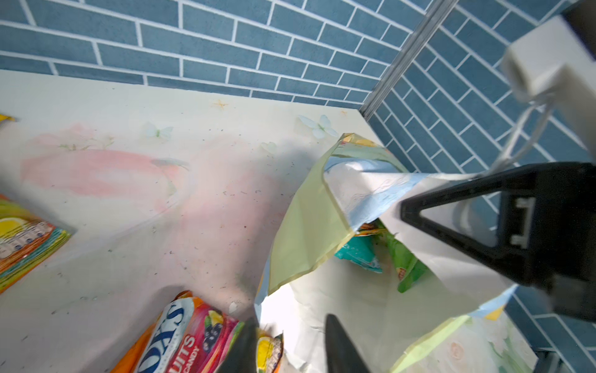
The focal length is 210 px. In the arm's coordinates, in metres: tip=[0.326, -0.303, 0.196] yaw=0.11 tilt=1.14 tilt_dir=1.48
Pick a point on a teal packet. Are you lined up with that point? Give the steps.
Teal packet: pixel (357, 254)
Going straight down, the gripper lands at: (219, 352)
Gap right in the picture: about 0.162 m
Gap up in the picture: about 0.108 m
Picture right, in the arm's axes = (cos(yaw), sin(yaw)) = (cos(0.11), sin(0.11)) = (0.994, 0.110)
Picture up, in the arm's axes = (-sin(yaw), cos(yaw)) = (-0.110, 0.994)
Move = gap right * picture right + gap up * picture up = 0.162 * (0.994, 0.110) + 0.108 * (-0.110, 0.994) = (0.149, 0.125) m
Target = tip + move = (0.326, -0.303) + (0.149, 0.125) = (0.475, -0.178) m
Length of the move = sqrt(0.149^2 + 0.125^2) = 0.194 m
Lined up (within 0.02 m)? 0.194 >= 0.02, so no
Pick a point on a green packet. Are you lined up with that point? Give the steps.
Green packet: pixel (408, 268)
Going straight down, the gripper lands at: (219, 352)
Gap right in the picture: about 0.210 m
Gap up in the picture: about 0.083 m
Picture right, in the arm's axes = (cos(yaw), sin(yaw)) = (cos(0.11), sin(0.11)) = (0.994, 0.110)
Picture up, in the arm's axes = (-sin(yaw), cos(yaw)) = (-0.110, 0.994)
Move = gap right * picture right + gap up * picture up = 0.210 * (0.994, 0.110) + 0.083 * (-0.110, 0.994) = (0.200, 0.106) m
Target = tip + move = (0.326, -0.303) + (0.200, 0.106) = (0.526, -0.197) m
Length of the move = sqrt(0.200^2 + 0.106^2) = 0.226 m
Lined up (within 0.02 m)? 0.226 >= 0.02, so no
